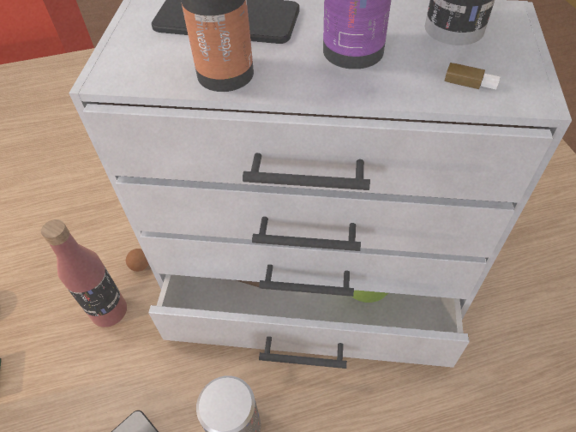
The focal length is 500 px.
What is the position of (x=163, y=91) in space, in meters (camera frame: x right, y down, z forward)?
(-0.122, -0.122, 0.493)

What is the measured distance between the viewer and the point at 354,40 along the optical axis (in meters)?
0.48

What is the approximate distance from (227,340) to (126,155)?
13.72 inches

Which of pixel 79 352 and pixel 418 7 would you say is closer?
pixel 418 7

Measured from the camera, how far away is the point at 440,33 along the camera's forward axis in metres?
0.52

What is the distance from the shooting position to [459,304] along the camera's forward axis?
728 millimetres

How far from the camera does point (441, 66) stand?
1.655ft

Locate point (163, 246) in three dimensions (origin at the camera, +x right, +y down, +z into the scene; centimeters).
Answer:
(-16.8, 4.1, 67.8)

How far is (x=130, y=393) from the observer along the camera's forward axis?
29.61 inches

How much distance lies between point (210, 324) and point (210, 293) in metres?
0.12

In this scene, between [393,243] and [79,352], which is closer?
[393,243]

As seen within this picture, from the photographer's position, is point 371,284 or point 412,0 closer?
point 412,0

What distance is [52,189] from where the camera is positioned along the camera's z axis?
1.00 m

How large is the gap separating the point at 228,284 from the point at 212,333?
11.5cm

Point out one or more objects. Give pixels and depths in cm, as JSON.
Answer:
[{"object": "ball", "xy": [136, 260], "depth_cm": 85.3}, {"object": "can", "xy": [228, 406], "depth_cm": 62.8}, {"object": "plug", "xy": [471, 76], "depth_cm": 47.4}]

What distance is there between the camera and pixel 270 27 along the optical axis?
540 mm

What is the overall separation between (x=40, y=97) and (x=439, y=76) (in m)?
1.01

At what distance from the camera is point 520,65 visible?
502 mm
